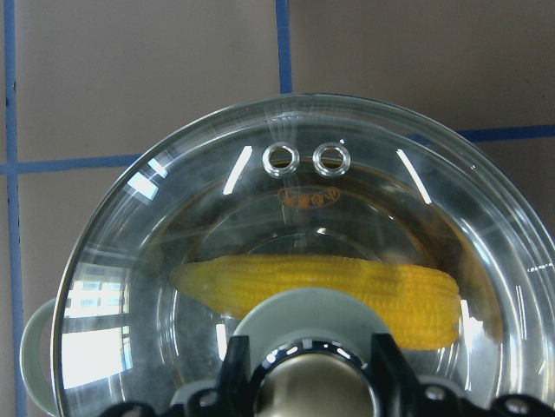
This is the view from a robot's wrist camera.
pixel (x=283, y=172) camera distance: 22.6 cm
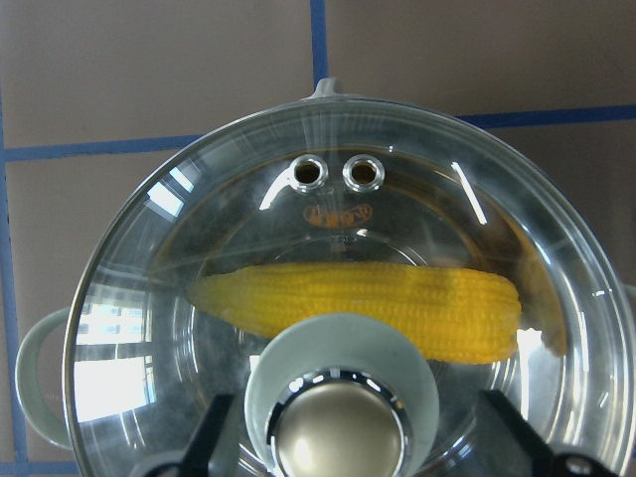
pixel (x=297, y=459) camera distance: 13.7 cm
